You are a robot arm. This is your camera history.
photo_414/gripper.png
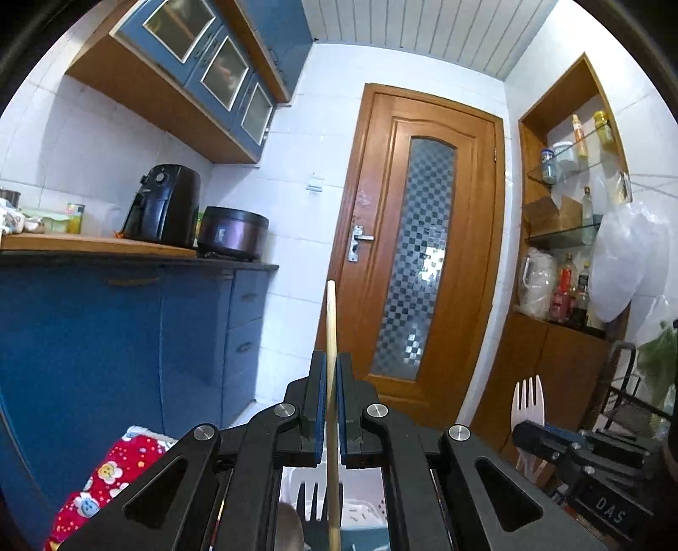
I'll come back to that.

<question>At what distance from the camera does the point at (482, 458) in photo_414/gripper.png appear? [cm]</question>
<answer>5.2 cm</answer>
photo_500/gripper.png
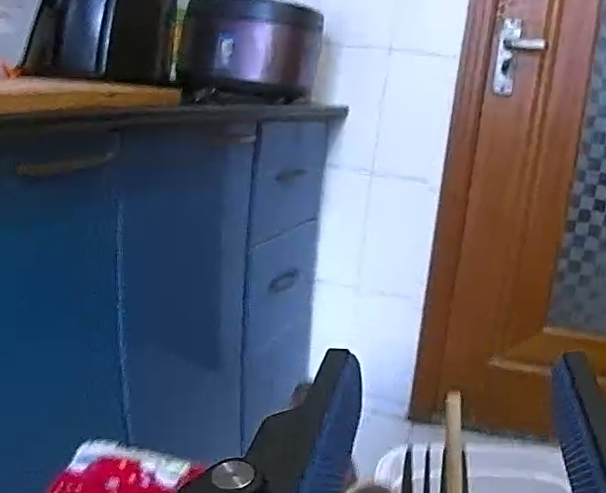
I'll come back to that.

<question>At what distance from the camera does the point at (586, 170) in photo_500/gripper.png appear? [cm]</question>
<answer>119.9 cm</answer>
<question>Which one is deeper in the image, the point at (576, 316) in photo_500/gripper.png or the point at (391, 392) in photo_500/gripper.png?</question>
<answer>the point at (391, 392) in photo_500/gripper.png</answer>
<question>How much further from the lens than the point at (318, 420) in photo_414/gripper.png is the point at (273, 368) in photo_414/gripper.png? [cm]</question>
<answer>128.1 cm</answer>
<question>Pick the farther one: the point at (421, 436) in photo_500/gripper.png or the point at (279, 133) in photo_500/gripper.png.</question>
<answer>the point at (421, 436) in photo_500/gripper.png</answer>
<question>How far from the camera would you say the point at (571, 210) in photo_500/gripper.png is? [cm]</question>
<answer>123.2 cm</answer>
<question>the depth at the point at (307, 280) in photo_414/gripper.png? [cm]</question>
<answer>131.0 cm</answer>
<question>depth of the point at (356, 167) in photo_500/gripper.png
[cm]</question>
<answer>140.3 cm</answer>
